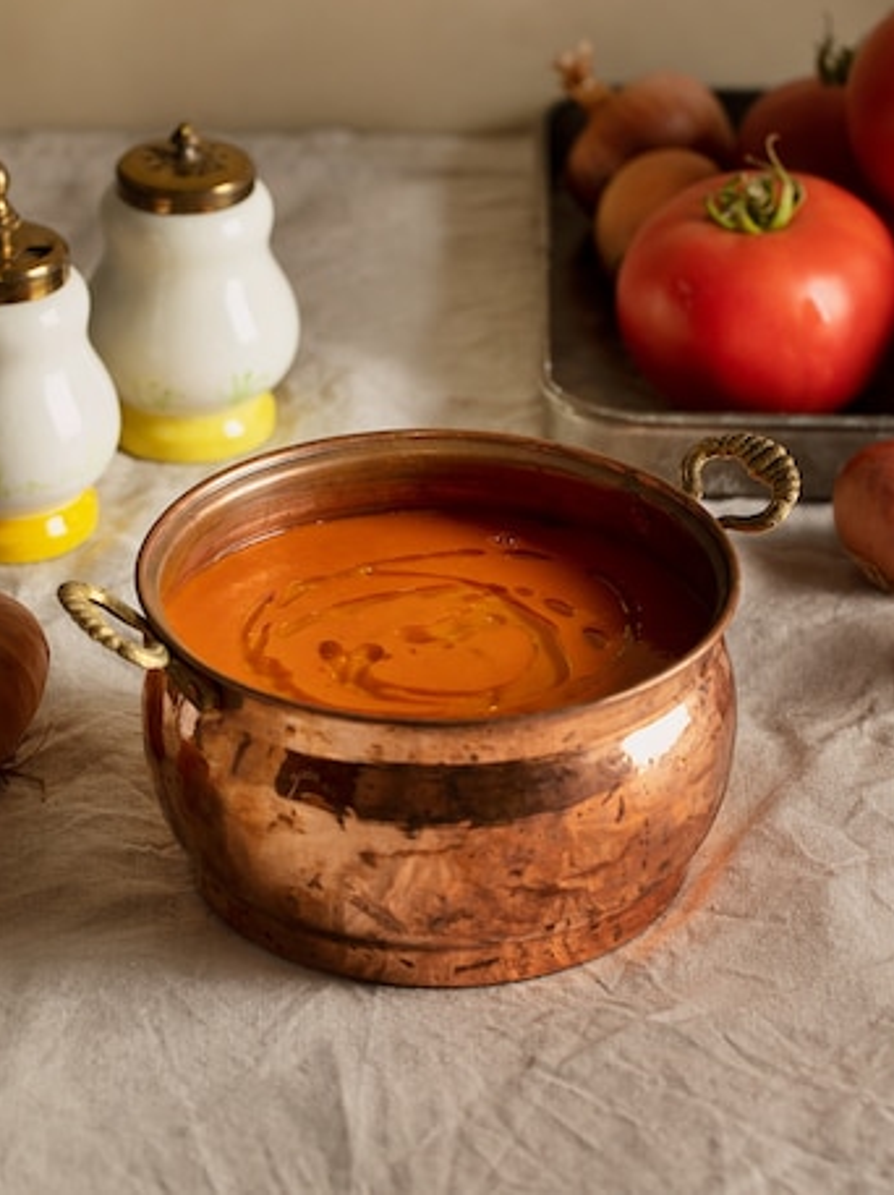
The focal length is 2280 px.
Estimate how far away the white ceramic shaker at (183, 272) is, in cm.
103.2
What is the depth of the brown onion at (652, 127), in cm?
124.3
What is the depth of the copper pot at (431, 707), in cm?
69.3
